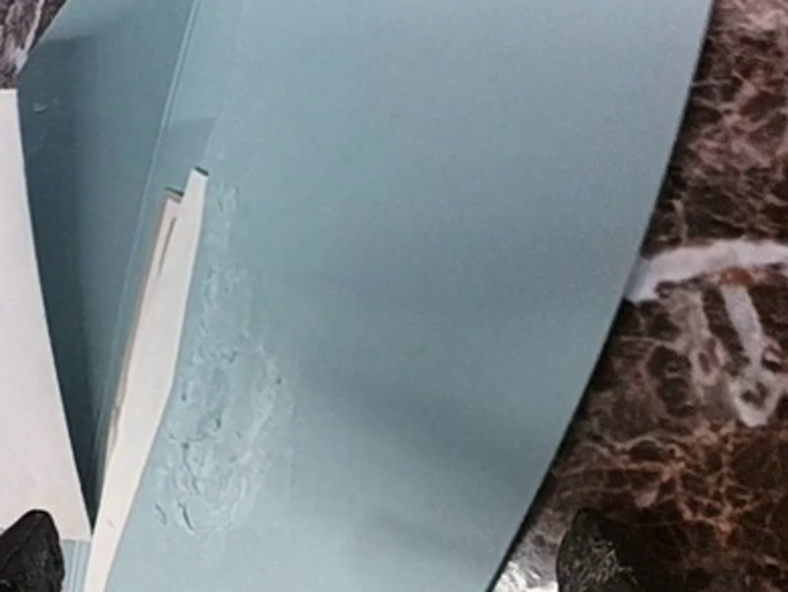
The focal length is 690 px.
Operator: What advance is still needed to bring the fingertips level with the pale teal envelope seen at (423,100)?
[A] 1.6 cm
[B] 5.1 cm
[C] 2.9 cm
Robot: [B] 5.1 cm
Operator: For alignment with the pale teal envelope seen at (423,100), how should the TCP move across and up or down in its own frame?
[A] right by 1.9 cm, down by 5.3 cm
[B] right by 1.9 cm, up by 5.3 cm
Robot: [B] right by 1.9 cm, up by 5.3 cm
